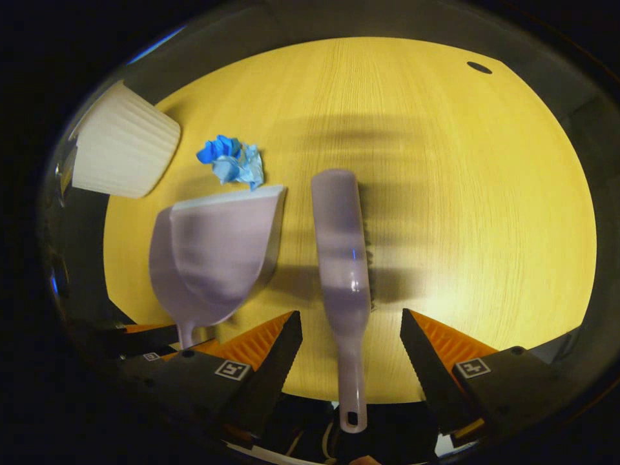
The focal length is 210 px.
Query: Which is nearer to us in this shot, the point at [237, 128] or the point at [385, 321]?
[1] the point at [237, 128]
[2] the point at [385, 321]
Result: 2
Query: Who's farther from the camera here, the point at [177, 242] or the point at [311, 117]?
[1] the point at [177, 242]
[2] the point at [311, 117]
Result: 1
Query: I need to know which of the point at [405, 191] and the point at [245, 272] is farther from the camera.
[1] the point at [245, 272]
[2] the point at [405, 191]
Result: 1
